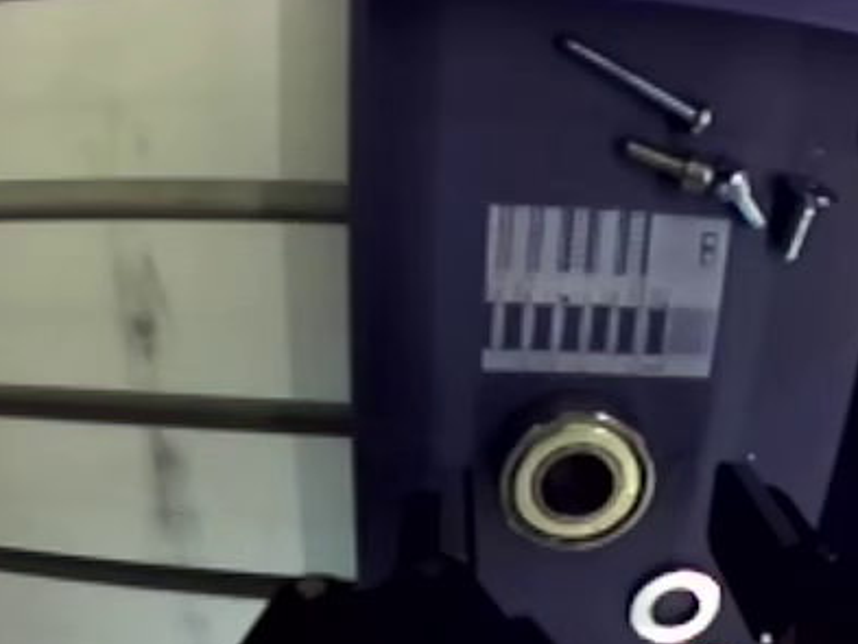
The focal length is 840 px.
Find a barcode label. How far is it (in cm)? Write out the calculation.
Location: (605, 276)
Endpoints: (487, 287), (721, 295)
Size in pixels = sqrt((721 - 487)^2 + (295 - 287)^2) = 234 px
True size ≈ 5.0 cm
Depth = focal length * true size / size in pixels = 840 * 5.0 / 234 = 17.9 cm
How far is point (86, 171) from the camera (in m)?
0.16
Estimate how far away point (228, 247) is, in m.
0.17
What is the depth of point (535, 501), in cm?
17.9
